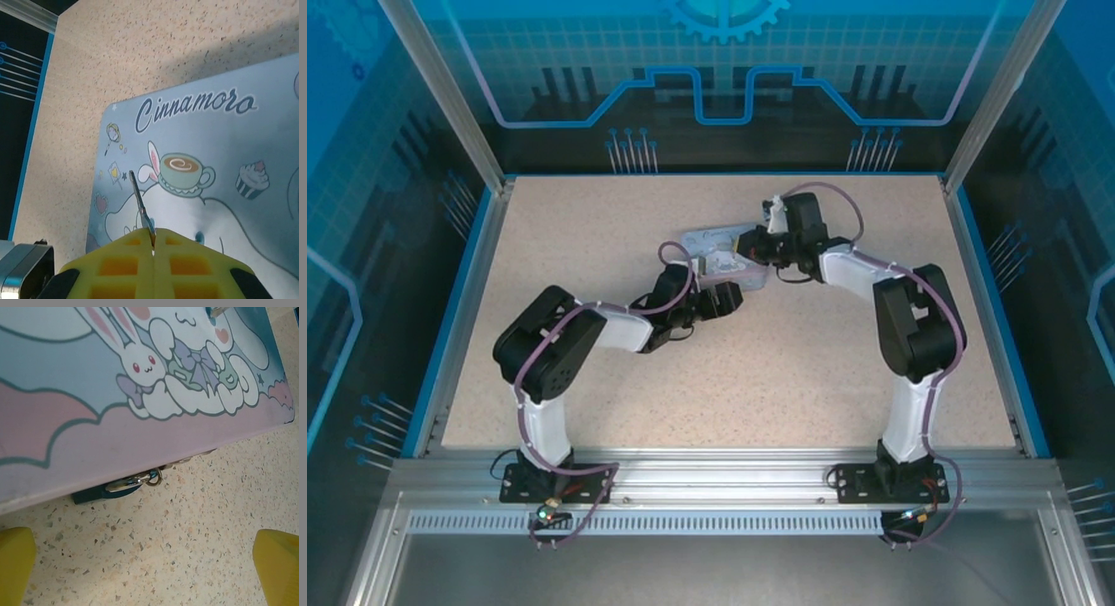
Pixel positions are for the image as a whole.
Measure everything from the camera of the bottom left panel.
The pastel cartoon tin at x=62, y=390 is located 2.7 inches from the end effector's fingertips.
